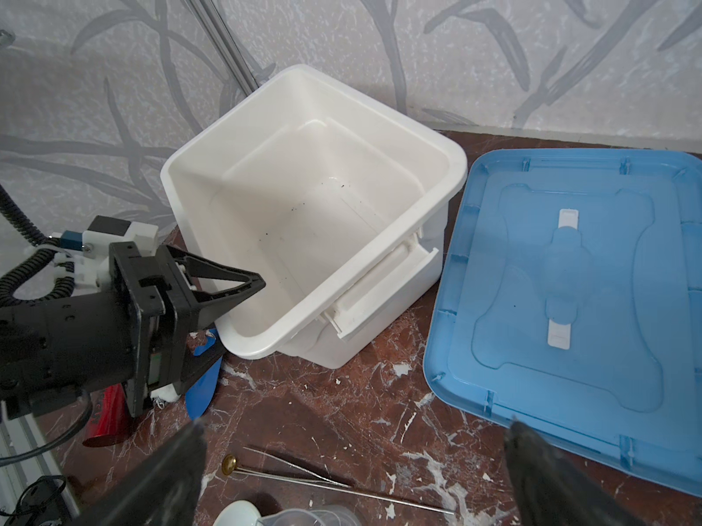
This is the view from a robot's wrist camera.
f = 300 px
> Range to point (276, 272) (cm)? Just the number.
43.2
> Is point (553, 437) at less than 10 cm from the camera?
nope
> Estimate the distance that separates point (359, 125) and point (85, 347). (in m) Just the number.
0.310
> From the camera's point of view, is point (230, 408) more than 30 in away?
nope
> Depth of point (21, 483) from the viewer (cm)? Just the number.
43.1
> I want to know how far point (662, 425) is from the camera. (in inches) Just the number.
9.7
